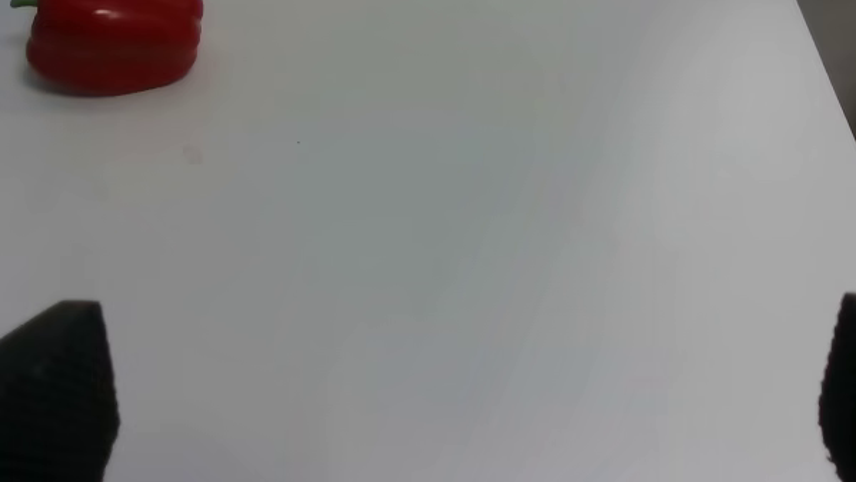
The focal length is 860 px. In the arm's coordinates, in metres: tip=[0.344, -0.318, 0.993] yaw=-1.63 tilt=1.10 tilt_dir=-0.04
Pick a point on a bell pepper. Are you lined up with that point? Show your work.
Bell pepper: pixel (116, 26)
Going straight down, the gripper lands: below the picture
Offset right in the picture ≈ -0.188 m
Offset up in the picture ≈ 0.290 m
Picture right, in the arm's axes = (cos(yaw), sin(yaw)) = (cos(-1.63), sin(-1.63)) = (-0.059, -0.998)
Picture up, in the arm's axes = (-sin(yaw), cos(yaw)) = (0.998, -0.059)
Move = offset right × picture right + offset up × picture up = -0.188 × (-0.059, -0.998) + 0.290 × (0.998, -0.059) = (0.301, 0.171) m
New position = tip + move = (0.344, -0.318) + (0.301, 0.171) = (0.645, -0.147) m
Length of the move = √(0.301² + 0.171²) = 0.346 m
Lined up (within 0.02 m)? 0.346 ≥ 0.02, so no
